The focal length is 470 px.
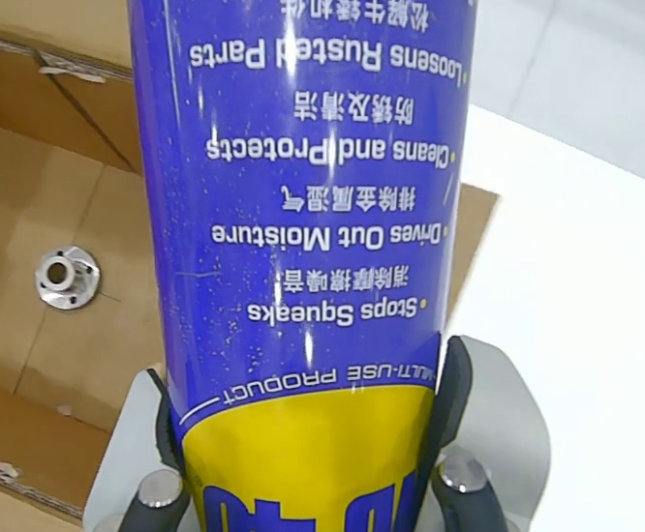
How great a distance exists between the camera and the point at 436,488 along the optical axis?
3.03 inches

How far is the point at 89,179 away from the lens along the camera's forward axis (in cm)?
43.4

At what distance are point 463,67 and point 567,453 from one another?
15.28 inches

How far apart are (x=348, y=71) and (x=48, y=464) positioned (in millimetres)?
310

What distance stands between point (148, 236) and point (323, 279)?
37.8 centimetres

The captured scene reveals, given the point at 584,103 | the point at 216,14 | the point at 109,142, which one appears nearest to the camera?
the point at 216,14

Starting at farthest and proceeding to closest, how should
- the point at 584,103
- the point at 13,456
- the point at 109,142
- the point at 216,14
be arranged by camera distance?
the point at 584,103 → the point at 109,142 → the point at 13,456 → the point at 216,14

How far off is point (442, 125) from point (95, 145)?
15.23 inches

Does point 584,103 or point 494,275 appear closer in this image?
point 494,275

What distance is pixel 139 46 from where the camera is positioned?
81mm

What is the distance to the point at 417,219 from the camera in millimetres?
83

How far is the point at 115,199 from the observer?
1.408ft

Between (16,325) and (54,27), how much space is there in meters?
0.259

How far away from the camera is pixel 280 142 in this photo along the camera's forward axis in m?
0.073

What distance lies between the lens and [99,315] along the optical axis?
0.407 metres

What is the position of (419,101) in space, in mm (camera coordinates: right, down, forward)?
(15, -26, 79)

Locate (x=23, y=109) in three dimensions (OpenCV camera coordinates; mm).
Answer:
(-232, -119, 377)

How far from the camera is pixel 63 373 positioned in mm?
396

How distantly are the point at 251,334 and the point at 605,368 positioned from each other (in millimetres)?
404

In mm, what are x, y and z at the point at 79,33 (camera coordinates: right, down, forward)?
(-131, -124, 267)

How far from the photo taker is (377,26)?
7.3 centimetres

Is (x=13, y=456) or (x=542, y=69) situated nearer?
(x=13, y=456)

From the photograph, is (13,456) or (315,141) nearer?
(315,141)
